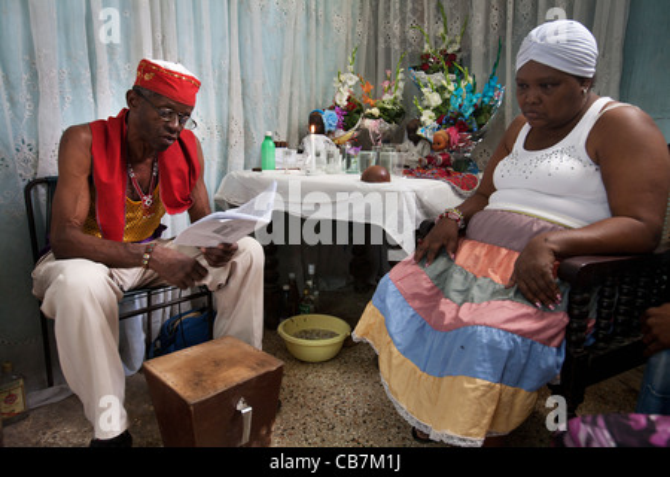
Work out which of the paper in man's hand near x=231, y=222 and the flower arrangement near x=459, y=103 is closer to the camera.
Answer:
the paper in man's hand
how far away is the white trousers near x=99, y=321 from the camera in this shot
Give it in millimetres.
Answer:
1401 millimetres
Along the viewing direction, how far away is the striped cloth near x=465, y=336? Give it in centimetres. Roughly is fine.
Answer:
125 centimetres
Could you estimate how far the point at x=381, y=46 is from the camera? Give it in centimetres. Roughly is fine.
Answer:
298 centimetres
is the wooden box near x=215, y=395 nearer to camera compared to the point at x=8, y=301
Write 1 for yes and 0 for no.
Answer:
1
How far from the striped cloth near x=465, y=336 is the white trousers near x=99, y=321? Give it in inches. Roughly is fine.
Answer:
40 inches
